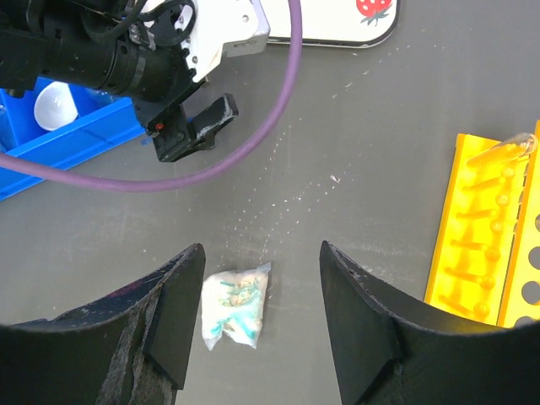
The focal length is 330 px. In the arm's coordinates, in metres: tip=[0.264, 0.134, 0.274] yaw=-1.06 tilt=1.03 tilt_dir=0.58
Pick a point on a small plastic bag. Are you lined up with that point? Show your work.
Small plastic bag: pixel (236, 308)
Where the gripper would land if lowered straight down: (287, 254)
Error right in the picture ~ -0.055 m
Error up in the picture ~ -0.061 m
Picture right, in the arm's axes = (cos(yaw), sin(yaw)) = (cos(-1.06), sin(-1.06)) = (0.489, -0.872)
Picture up, in the arm's axes = (-sin(yaw), cos(yaw)) = (0.872, 0.489)
Move = error right * picture right + error up * picture up = -0.055 * (0.489, -0.872) + (-0.061) * (0.872, 0.489) = (-0.080, 0.018) m
Target = tip + move = (0.264, 0.134) + (-0.080, 0.018) = (0.184, 0.152) m
Length of the move = sqrt((-0.080)**2 + 0.018**2) = 0.082 m
Lined up (within 0.02 m)? 0.082 >= 0.02, so no
